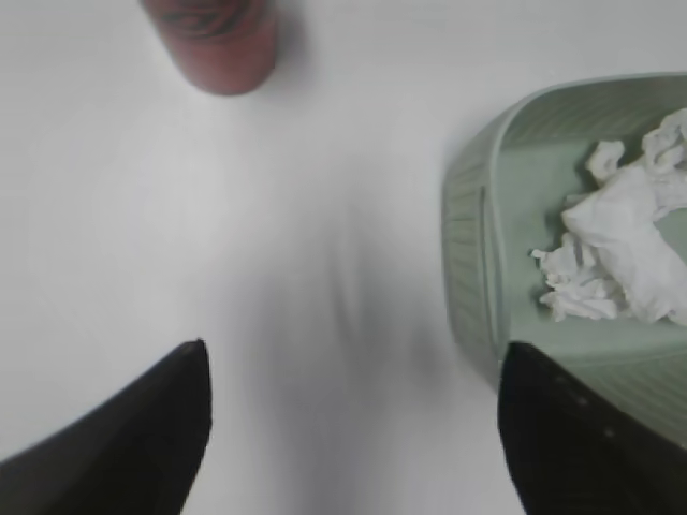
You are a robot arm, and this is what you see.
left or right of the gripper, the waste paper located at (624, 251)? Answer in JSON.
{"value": "right"}
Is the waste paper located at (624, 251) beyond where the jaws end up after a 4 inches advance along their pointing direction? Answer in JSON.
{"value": true}
